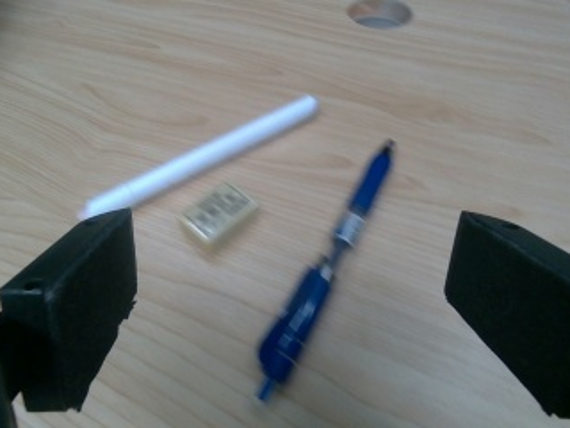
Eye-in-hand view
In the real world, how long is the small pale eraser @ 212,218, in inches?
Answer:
Probably 1.3 inches.
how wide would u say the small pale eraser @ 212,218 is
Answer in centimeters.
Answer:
2.3 centimeters, roughly.
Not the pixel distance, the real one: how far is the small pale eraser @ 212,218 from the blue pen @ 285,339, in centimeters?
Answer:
~6.3 centimeters
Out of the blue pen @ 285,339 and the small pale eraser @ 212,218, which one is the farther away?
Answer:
Farther: the small pale eraser
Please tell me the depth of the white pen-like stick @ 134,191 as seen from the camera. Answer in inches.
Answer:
Somewhere near 7.7 inches.
